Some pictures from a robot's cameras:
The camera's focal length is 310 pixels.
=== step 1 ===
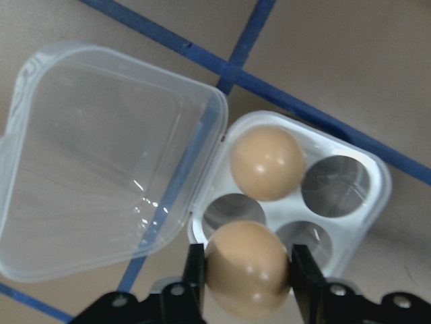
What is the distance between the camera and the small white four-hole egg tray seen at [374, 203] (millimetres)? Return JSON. {"value_mm": 188}
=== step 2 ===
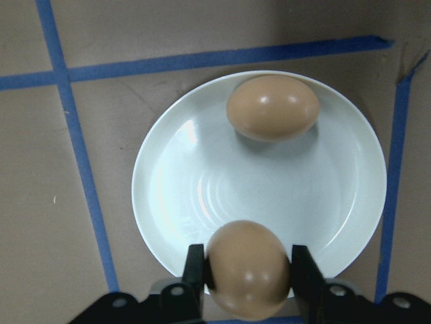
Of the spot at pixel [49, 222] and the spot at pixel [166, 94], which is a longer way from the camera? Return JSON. {"value": "spot at pixel [49, 222]"}
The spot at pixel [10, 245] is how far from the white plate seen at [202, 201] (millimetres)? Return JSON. {"value_mm": 174}
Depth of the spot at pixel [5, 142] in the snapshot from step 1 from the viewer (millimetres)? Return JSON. {"value_mm": 216}
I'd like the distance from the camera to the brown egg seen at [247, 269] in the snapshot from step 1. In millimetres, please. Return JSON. {"value_mm": 142}
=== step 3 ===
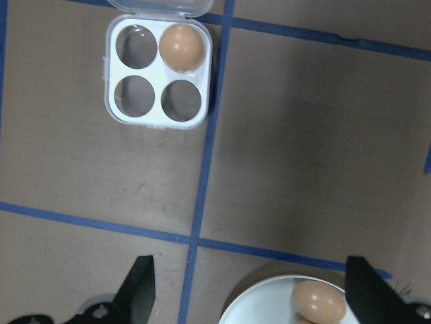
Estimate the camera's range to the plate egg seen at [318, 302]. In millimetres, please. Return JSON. {"value_mm": 324}
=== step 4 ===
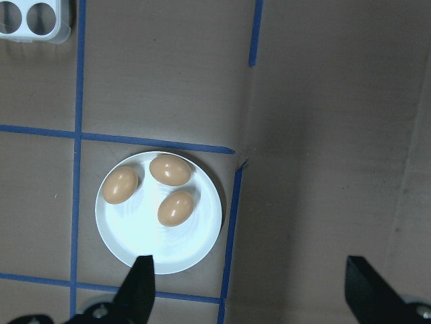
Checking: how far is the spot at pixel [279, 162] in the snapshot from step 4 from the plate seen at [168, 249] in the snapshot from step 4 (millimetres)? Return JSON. {"value_mm": 209}
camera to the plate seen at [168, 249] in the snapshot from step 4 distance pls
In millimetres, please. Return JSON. {"value_mm": 469}
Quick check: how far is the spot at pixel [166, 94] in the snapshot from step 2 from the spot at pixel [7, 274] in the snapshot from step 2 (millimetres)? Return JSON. {"value_mm": 221}
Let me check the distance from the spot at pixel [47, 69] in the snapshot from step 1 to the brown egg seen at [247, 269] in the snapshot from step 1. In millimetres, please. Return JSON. {"value_mm": 176}
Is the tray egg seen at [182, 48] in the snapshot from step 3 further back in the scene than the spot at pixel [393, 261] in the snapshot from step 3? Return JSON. {"value": false}
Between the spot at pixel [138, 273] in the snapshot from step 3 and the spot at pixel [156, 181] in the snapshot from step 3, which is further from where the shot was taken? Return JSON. {"value": "spot at pixel [156, 181] in the snapshot from step 3"}
